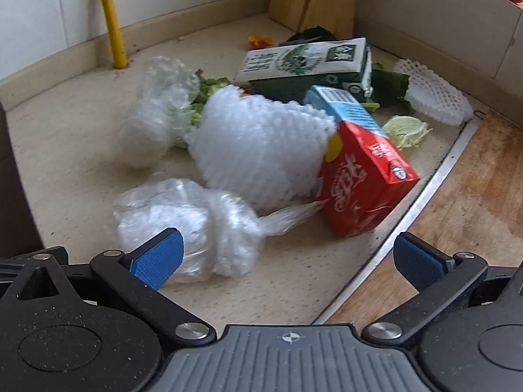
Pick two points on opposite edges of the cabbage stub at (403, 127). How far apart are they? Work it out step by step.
Real size ≈ 4.3 cm
Endpoints: (392, 116), (420, 144)
Size in pixels = √((420 − 392)² + (144 − 116)²) = 40 px
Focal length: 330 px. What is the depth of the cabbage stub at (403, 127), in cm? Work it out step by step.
Distance = focal length × real size / size in pixels = 330 × 4.3 / 40 = 35.5 cm
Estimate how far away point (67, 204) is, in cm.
24.6
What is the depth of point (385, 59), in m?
0.521
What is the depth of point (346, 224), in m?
0.247
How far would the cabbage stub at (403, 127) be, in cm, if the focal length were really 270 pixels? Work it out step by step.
Distance = focal length × real size / size in pixels = 270 × 4.3 / 40 = 29.0 cm
